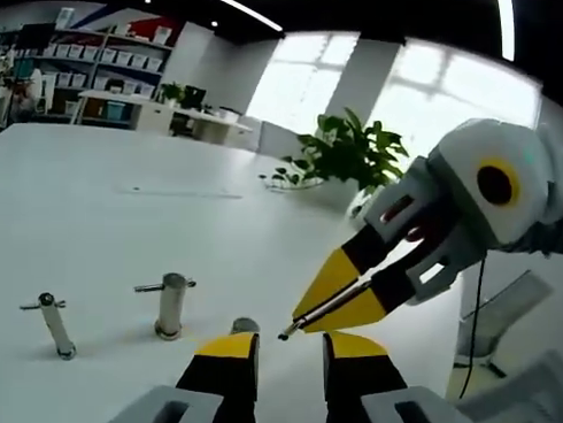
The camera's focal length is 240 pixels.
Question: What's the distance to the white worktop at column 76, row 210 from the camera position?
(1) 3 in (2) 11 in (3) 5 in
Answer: (2) 11 in

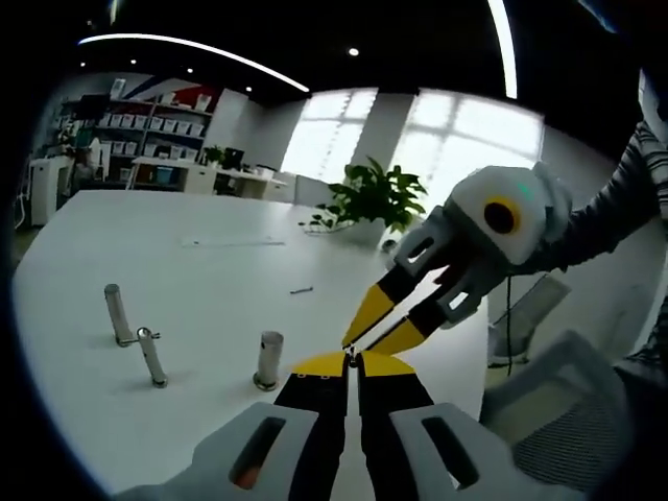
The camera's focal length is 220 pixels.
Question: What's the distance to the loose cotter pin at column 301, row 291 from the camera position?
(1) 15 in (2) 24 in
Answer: (1) 15 in

